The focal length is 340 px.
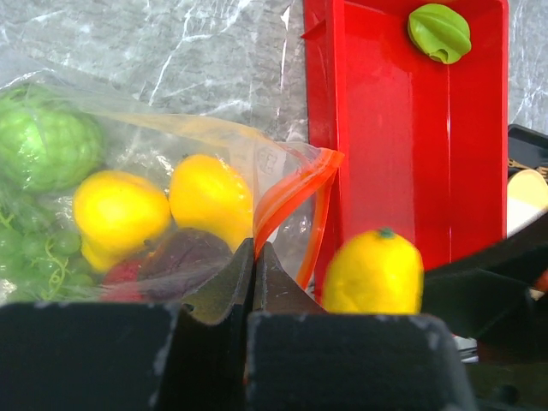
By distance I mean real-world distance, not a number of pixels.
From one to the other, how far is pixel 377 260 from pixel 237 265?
7.2 centimetres

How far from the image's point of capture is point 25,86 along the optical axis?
261 millimetres

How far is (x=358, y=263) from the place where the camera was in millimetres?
155

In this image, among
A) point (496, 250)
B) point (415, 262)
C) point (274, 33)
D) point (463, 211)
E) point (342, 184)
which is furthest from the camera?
point (463, 211)

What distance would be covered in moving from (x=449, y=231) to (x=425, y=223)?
0.185ft

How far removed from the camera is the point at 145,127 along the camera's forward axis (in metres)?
0.31

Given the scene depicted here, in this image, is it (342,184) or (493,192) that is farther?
(493,192)

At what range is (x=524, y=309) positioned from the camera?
0.17 m

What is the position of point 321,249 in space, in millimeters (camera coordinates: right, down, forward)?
(55, 47, 376)

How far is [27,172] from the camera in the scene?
0.23 meters

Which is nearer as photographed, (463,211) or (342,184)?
(342,184)

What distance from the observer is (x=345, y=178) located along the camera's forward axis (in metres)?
0.32

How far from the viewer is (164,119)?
0.31 m

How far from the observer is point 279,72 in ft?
1.21

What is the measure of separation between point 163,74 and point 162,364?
0.33 metres

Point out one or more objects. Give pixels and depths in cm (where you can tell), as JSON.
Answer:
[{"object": "orange zipper", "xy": [295, 184]}, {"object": "zip-top bag", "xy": [231, 141], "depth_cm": 34.1}]

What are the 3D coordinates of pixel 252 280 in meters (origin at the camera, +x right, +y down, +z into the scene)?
(-0.006, 0.023, 0.104)

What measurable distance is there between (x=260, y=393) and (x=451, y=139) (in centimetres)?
55.7
